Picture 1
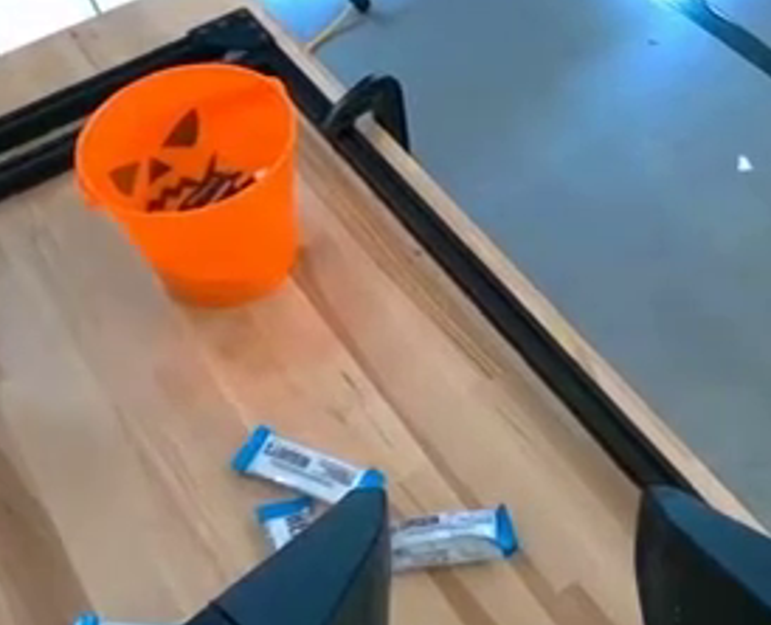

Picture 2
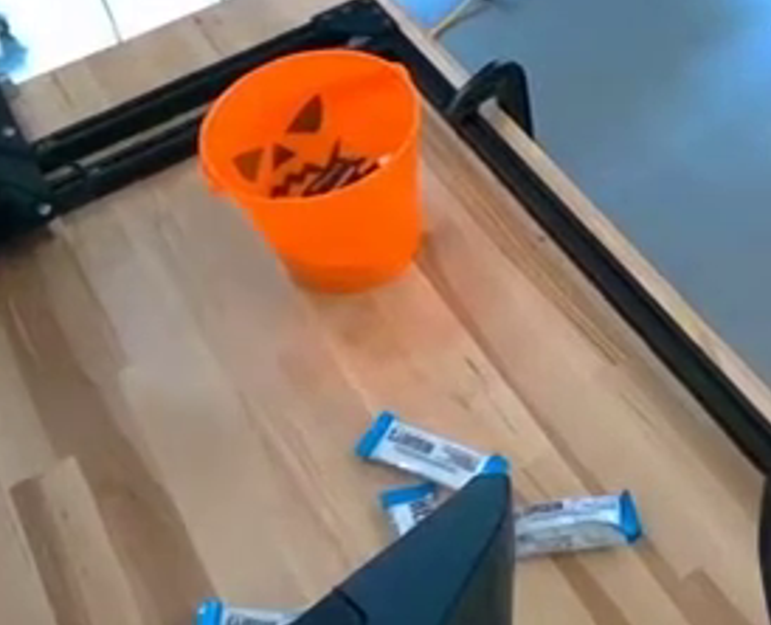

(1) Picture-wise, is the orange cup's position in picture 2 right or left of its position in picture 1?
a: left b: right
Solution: b
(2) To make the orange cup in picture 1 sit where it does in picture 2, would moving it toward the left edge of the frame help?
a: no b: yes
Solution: a
